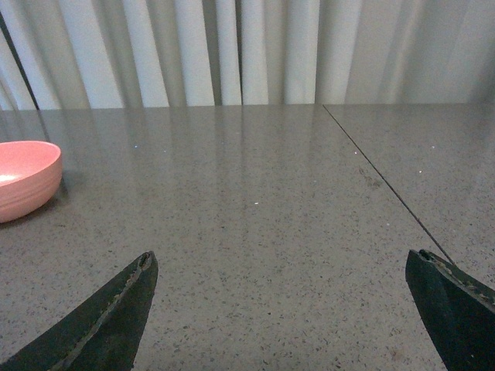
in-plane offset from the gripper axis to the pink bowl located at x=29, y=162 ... 28 cm left, 9 cm down.
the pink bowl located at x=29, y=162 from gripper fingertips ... 40 cm.
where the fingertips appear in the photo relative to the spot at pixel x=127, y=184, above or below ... Below.
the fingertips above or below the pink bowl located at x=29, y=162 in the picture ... Below.
